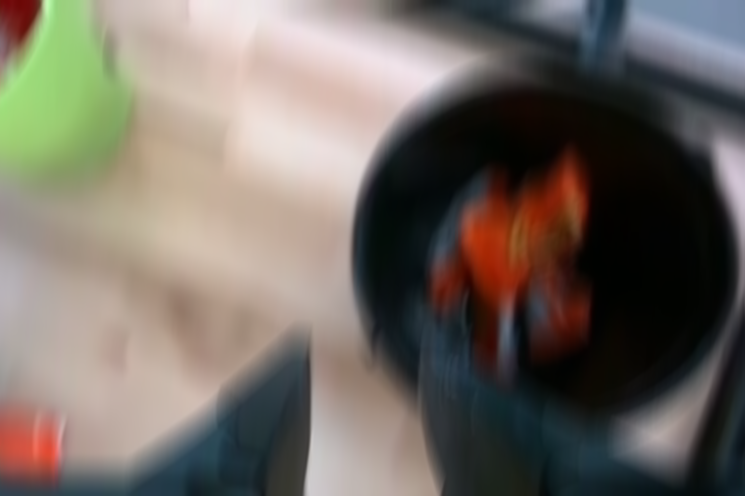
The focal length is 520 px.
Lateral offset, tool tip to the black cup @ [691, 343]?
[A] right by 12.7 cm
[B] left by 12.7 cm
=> A
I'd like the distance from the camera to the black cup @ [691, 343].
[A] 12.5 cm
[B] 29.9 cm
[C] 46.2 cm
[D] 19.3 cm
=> D
